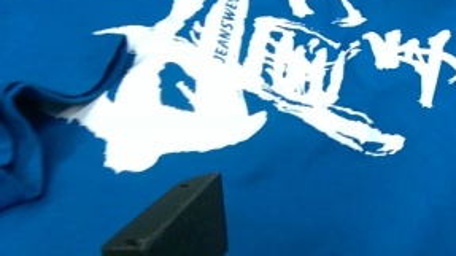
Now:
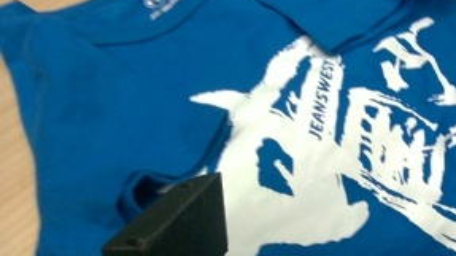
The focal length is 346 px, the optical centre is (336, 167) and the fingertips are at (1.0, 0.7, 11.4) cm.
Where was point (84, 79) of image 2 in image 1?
out of view
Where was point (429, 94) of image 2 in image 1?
[333, 18]
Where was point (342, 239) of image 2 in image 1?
[238, 142]
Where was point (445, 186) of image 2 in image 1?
[342, 91]
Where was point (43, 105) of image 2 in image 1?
out of view
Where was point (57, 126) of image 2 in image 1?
out of view
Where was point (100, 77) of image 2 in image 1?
out of view
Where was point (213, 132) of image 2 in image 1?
[111, 57]
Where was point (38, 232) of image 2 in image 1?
out of view
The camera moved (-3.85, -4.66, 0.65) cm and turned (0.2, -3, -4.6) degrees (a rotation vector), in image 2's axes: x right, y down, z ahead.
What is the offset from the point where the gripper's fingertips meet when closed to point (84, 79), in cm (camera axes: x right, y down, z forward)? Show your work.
In image 1: out of view, so can't triangulate
Depth by eye ≈ 18.2 cm
Right of the camera ≈ -13.4 cm
Down from the camera ≈ -4.7 cm
From the fingertips = (right, down, depth) − fingertips = (-13.4, -4.7, 18.2) − (1.0, 0.7, 11.4) = (-14.4, -5.4, 6.8) cm
Between the fingers? no
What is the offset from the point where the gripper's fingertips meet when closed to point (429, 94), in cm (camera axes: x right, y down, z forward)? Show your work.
In image 1: (333, 18)
Lens distortion: small
Without the rotation = (333, 18) rotated by (-0.2, 3, 4.6) degrees = (363, 20)
Disparity in y = 20 − 94 = -74 px
Pixels from centre = 20 − 167 = -147 px
Depth = (focal length × move down − pixels from centre × move ahead) ÷ disparity = (346 × (-4.66) − (-147) × 0.65) ÷ (-74) = (-1612.36 − (-95.55)) ÷ (-74) = -1516.81 ÷ (-74) = 20.5 cm
Right of the camera = (x − centre x) × depth ÷ focal length = (429 − 336) × 20.5 ÷ 346 = 5.5 cm
Down from the camera = (y − centre y) × depth ÷ focal length = (94 − 167) × 20.5 ÷ 346 = -4.3 cm
From the fingertips = (right, down, depth) − fingertips = (5.5, -4.3, 20.5) − (1.0, 0.7, 11.4) = (4.5, -5.0, 9.1) cm
Between the fingers? no
